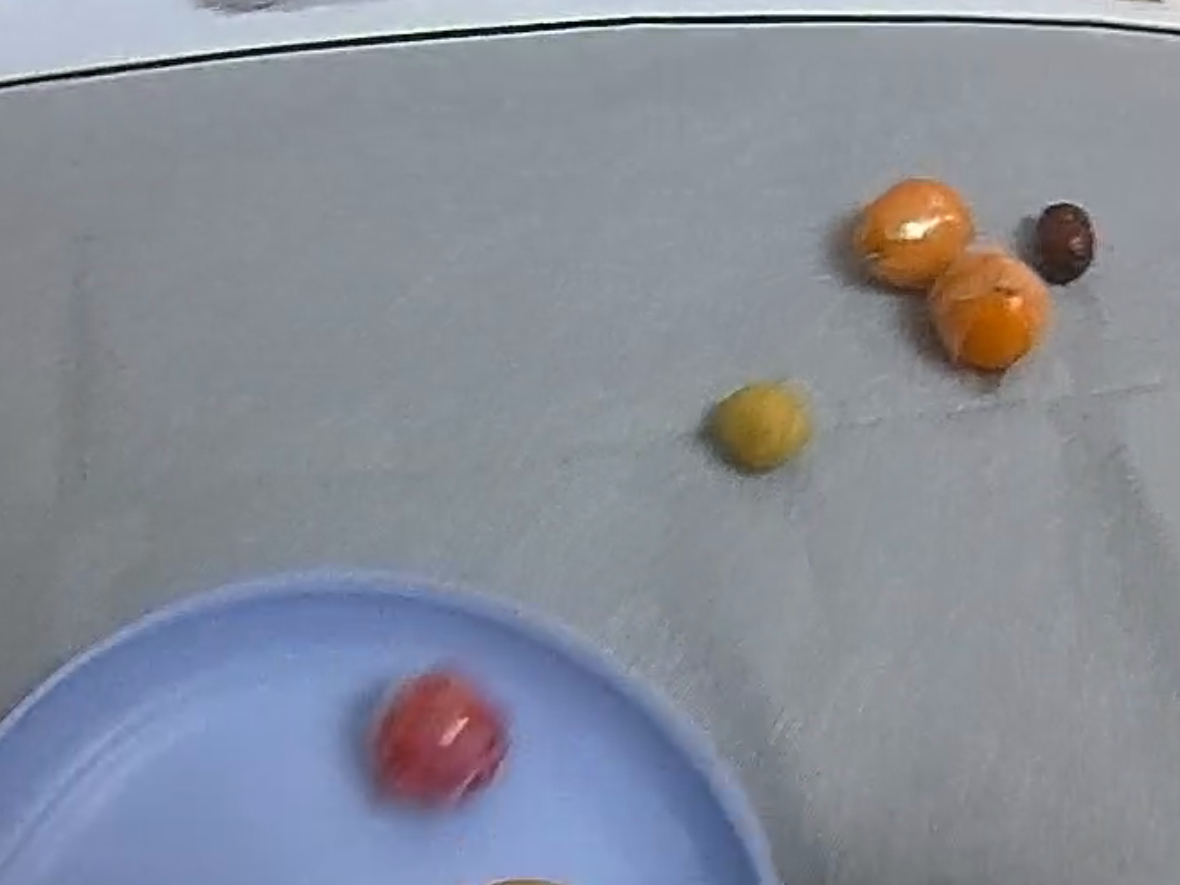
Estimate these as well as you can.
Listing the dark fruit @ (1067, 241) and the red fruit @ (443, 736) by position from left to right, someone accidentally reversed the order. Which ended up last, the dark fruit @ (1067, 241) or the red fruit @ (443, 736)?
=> the red fruit
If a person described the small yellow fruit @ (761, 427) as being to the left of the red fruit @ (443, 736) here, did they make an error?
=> yes
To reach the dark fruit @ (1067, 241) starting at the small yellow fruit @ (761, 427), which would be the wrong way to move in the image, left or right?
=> left
